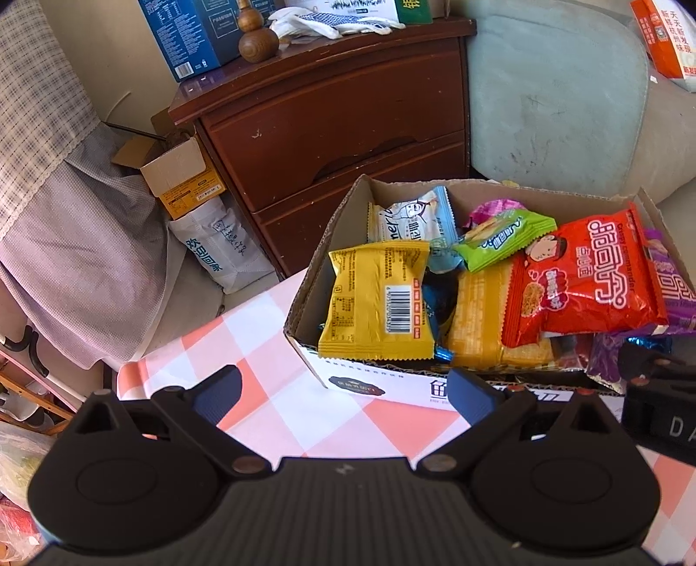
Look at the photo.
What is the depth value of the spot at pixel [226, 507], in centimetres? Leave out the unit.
4.5
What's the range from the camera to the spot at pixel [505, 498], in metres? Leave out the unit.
0.045
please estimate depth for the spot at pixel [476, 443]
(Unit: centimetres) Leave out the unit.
6.5
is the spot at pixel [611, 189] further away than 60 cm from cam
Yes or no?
No.
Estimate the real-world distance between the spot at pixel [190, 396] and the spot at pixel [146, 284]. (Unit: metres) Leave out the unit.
0.564
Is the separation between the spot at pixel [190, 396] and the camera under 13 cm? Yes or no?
Yes.
